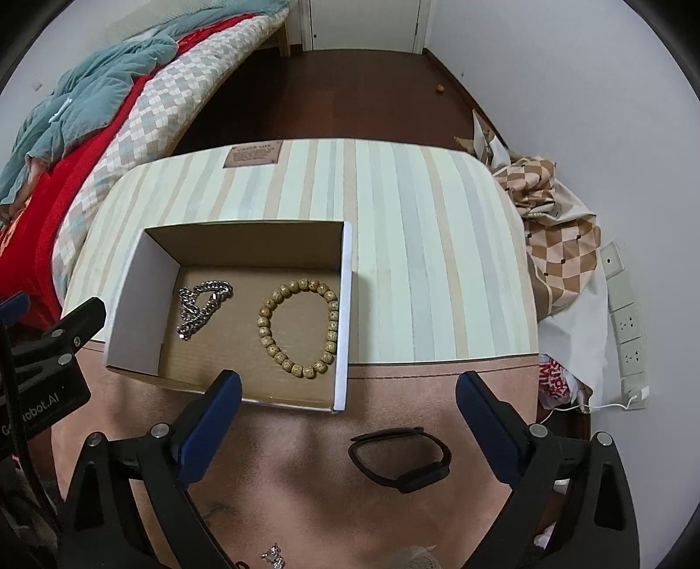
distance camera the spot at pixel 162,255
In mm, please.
about 209 mm
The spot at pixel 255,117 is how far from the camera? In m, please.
about 1.045 m
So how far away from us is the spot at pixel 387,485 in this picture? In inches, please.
about 6.6 in
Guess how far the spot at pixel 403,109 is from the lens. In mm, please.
about 1075 mm
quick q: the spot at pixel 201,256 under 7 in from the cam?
no
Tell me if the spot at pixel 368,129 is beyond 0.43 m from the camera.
yes
